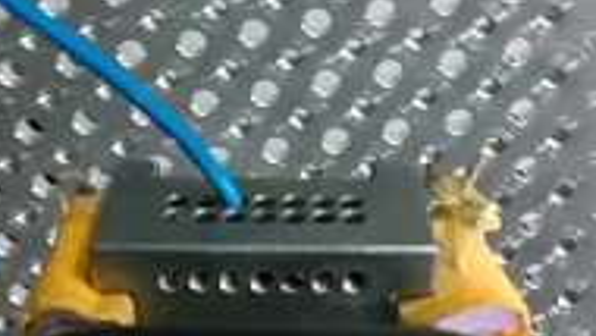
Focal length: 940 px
Where along the depth axis is the connector near (258, 215), counting from the camera in cm? 12.4
Is the point at (7, 164) more than 14 cm from where the picture was taken? yes
Depth reading at the point at (189, 89) in cm? 30.1
What's the range from the camera to the point at (330, 293) in cm? 12.1
